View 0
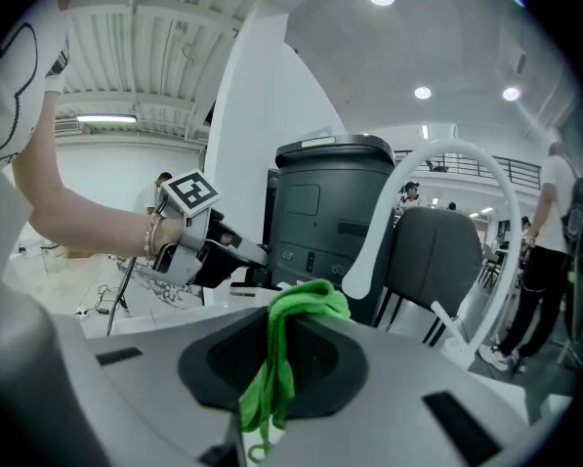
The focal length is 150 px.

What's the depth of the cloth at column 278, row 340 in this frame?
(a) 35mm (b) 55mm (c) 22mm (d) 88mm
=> (d) 88mm
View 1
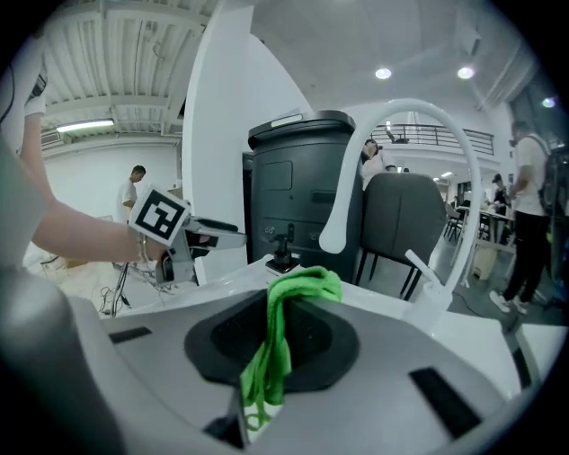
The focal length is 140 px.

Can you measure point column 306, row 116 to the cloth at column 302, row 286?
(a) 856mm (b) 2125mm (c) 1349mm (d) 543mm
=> (d) 543mm
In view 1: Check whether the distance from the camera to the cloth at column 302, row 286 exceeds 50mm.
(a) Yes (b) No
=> (a) Yes
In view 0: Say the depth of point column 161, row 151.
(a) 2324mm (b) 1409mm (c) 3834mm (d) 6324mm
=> (a) 2324mm
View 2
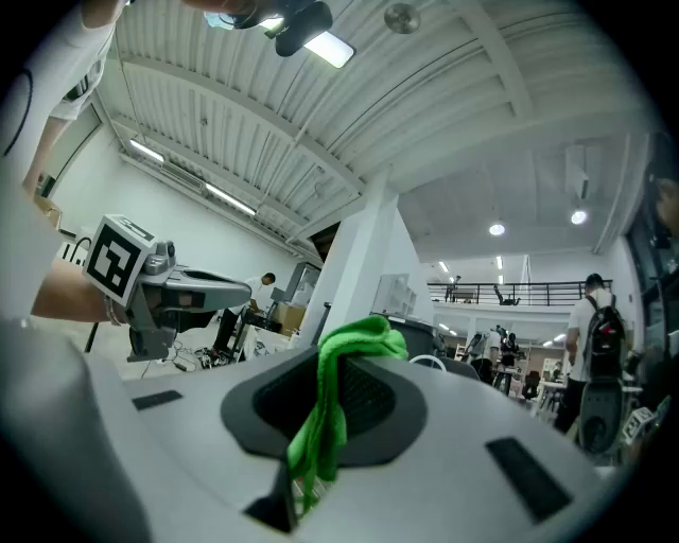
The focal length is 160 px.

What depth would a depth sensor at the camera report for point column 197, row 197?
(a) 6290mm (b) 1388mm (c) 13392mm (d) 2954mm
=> (d) 2954mm
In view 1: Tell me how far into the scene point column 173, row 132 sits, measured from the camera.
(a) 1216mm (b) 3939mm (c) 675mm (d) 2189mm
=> (d) 2189mm
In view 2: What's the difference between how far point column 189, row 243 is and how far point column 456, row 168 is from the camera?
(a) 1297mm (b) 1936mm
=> (b) 1936mm
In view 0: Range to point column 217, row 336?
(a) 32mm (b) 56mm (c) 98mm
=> (b) 56mm
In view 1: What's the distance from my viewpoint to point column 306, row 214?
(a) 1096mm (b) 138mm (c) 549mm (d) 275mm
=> (c) 549mm
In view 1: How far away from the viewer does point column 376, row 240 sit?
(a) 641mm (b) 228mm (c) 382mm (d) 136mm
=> (a) 641mm
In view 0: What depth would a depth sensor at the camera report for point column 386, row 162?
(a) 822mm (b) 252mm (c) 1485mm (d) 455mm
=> (d) 455mm
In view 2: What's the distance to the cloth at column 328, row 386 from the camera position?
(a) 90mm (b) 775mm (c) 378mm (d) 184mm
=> (a) 90mm
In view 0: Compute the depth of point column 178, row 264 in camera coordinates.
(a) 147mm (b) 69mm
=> (a) 147mm
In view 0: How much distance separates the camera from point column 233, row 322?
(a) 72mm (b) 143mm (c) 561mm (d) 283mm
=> (a) 72mm
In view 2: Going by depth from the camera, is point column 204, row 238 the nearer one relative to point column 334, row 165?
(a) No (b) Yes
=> (a) No
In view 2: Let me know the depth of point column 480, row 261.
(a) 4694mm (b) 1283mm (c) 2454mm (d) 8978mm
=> (a) 4694mm
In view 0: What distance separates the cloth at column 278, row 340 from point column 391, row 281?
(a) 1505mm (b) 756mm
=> (b) 756mm
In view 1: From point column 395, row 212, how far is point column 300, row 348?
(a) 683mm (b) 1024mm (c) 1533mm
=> (a) 683mm
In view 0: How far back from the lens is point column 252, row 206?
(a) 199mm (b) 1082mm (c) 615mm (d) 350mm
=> (c) 615mm
